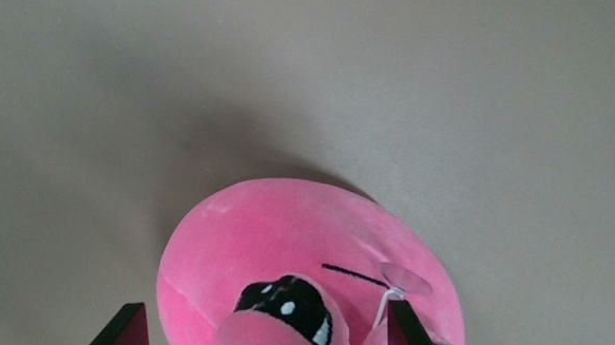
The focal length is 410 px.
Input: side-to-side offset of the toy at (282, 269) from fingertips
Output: Probably 5 mm right.
